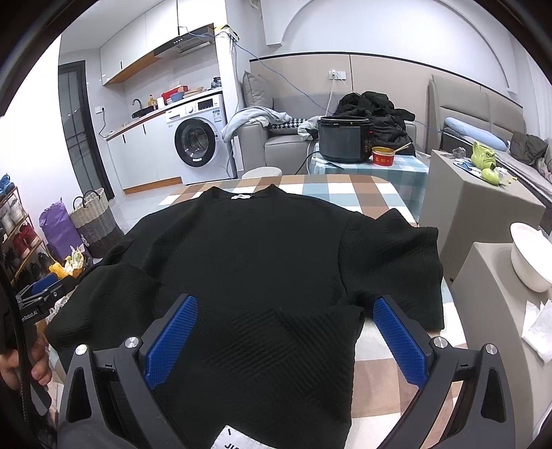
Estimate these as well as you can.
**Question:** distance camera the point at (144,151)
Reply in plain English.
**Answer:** The depth of the point at (144,151) is 2138 mm.

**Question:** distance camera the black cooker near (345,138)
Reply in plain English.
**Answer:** The depth of the black cooker near (345,138) is 954 mm.

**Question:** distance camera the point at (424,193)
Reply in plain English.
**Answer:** The depth of the point at (424,193) is 891 mm.

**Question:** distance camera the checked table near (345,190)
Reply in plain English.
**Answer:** The depth of the checked table near (345,190) is 549 mm.

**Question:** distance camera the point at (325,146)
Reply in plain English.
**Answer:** The depth of the point at (325,146) is 1051 mm.

